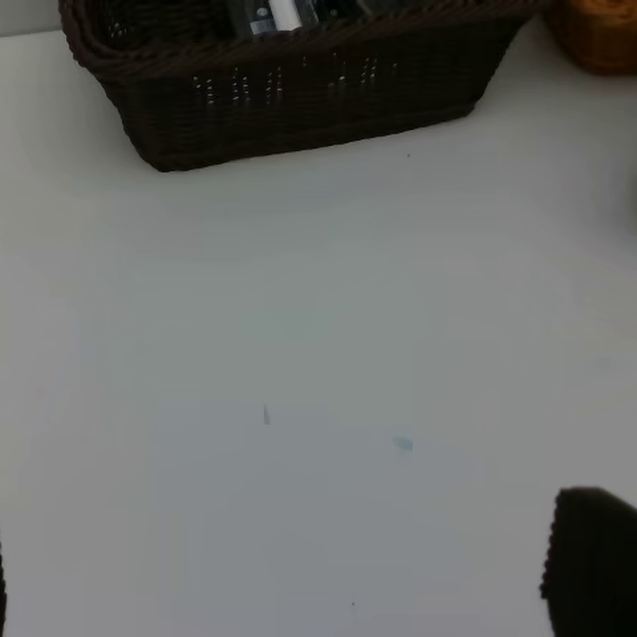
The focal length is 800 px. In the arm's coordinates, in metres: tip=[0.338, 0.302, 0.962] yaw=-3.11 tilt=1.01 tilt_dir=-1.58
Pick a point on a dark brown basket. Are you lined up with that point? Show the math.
Dark brown basket: pixel (203, 98)
Spot straight below the gripper: below the image
Error right in the image ≈ -0.016 m
Error up in the image ≈ 0.340 m
Image right, in the arm's axes = (cos(yaw), sin(yaw)) = (cos(-3.11), sin(-3.11)) = (-1.000, -0.032)
Image up, in the arm's axes = (-sin(yaw), cos(yaw)) = (0.032, -1.000)
Move = error right · image right + error up · image up = -0.016 · (-1.000, -0.032) + 0.340 · (0.032, -1.000) = (0.027, -0.339) m
New position = tip + move = (0.338, 0.302) + (0.027, -0.339) = (0.365, -0.037) m
Length of the move = √(0.027² + (-0.339)²) = 0.340 m
Lined up (within 0.02 m)? 0.340 ≥ 0.02, so no
